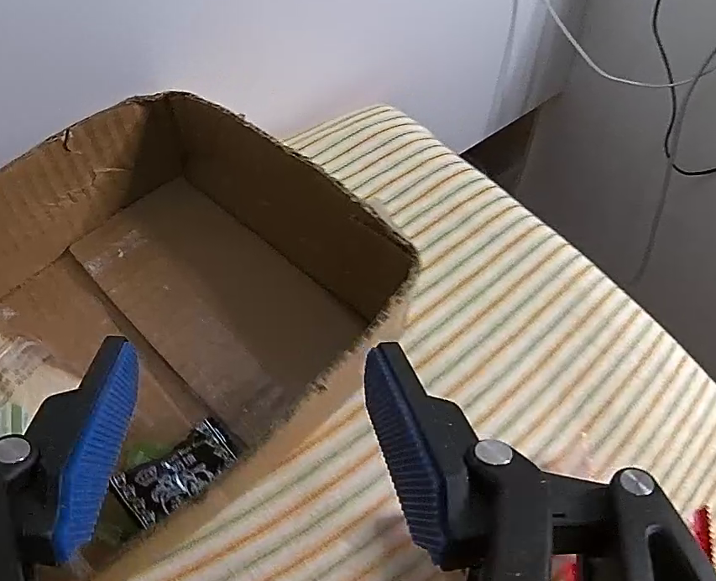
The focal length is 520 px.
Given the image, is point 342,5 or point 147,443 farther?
point 342,5

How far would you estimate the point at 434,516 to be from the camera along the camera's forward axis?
76 millimetres

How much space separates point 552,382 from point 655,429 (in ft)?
0.193

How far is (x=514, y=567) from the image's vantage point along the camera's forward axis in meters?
0.060

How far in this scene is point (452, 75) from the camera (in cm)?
40.0

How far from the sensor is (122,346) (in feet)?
0.346

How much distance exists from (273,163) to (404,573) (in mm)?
175

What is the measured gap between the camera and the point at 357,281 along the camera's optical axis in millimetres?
216

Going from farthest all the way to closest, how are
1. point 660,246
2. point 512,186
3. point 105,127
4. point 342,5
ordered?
point 512,186
point 660,246
point 342,5
point 105,127

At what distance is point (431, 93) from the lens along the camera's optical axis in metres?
0.400

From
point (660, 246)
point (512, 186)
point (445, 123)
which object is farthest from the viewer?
point (512, 186)

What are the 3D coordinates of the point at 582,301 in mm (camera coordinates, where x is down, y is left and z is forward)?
(8, -114, 245)

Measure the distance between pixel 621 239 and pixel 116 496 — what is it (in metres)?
0.612

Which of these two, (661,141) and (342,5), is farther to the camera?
(661,141)

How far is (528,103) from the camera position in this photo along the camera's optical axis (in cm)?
52.8

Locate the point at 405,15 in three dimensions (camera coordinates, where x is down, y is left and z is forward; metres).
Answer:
(-0.184, -0.040, 0.317)

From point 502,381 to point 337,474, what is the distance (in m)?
0.081

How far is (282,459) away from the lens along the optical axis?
0.189 m

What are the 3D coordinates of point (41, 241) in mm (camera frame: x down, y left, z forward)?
(-22, 157, 224)

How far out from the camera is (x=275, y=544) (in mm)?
177

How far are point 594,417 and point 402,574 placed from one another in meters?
0.107

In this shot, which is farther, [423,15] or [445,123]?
[445,123]

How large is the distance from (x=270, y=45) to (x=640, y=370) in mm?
259
